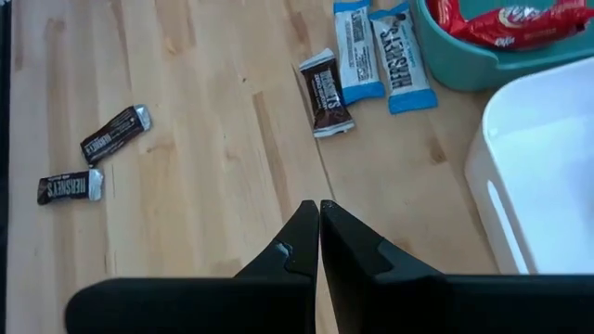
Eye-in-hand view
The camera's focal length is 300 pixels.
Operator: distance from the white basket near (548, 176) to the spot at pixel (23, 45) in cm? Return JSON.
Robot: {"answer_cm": 59}
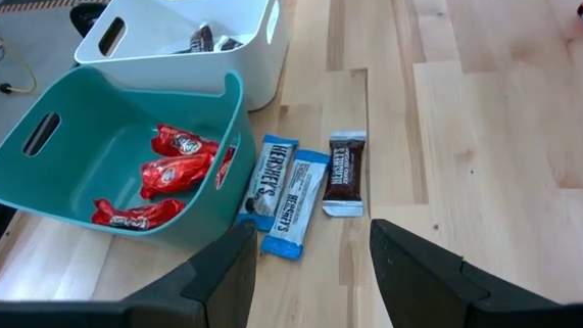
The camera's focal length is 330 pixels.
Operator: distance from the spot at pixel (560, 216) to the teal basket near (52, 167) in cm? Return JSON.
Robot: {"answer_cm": 42}
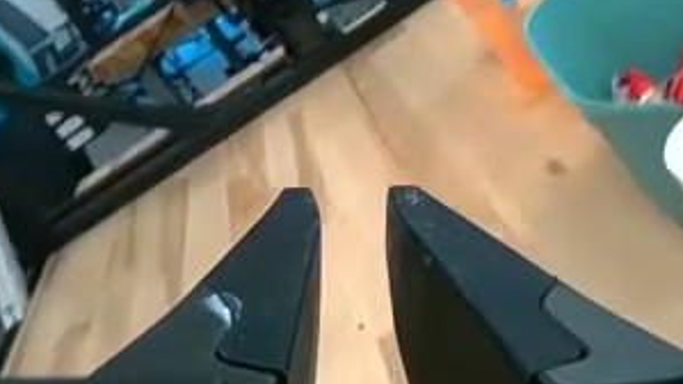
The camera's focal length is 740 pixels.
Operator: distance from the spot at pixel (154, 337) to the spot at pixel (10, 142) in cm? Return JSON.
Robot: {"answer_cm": 81}
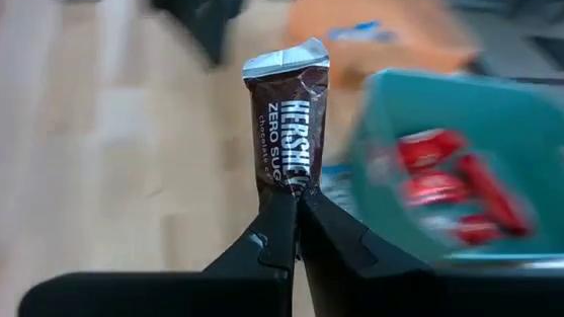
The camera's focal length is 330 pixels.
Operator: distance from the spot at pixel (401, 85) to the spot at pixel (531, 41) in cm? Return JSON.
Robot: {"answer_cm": 312}
